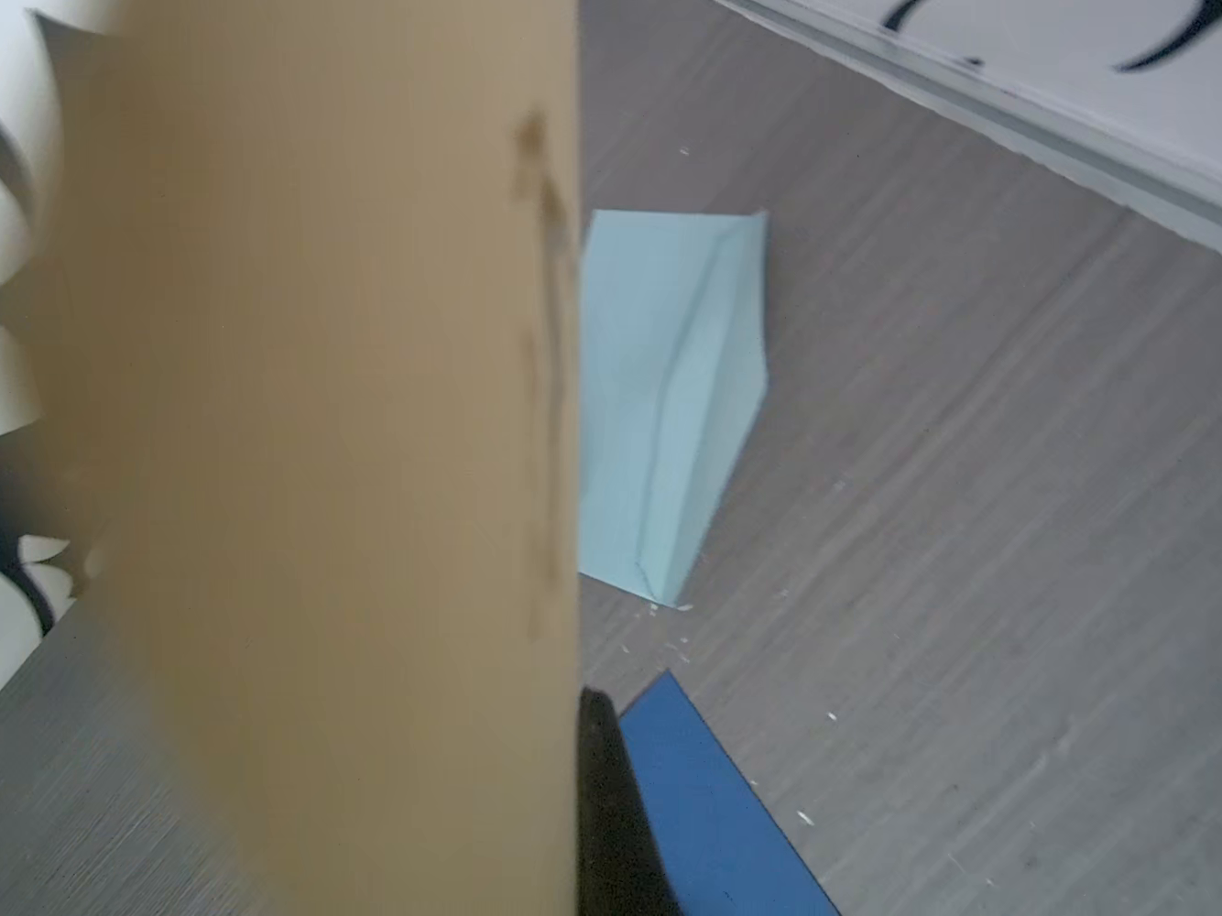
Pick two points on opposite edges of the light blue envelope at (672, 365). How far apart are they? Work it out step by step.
Real span ≈ 22.9 cm
Edge pixels: (671, 605), (674, 214)
Apparent span = √((674 − 671)² + (605 − 214)²) = 391 px
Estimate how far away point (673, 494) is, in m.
0.351
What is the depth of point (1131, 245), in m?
0.295
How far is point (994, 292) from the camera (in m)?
0.314
